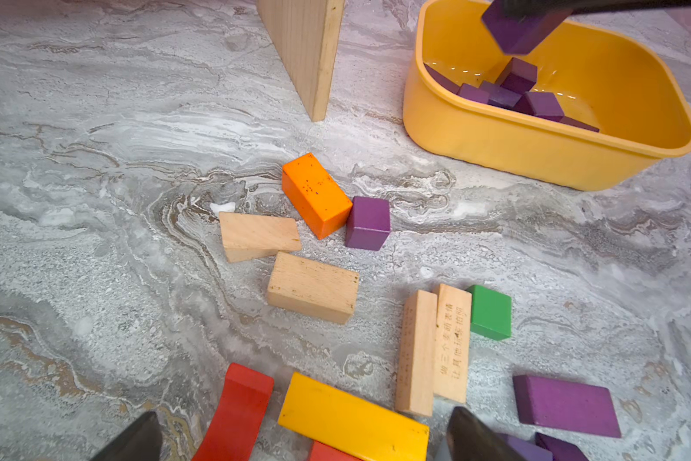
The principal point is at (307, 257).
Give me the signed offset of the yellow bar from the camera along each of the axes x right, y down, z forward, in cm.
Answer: [2.9, 9.7, 17.8]
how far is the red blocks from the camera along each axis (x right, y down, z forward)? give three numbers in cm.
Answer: [-4.4, 9.8, 17.3]
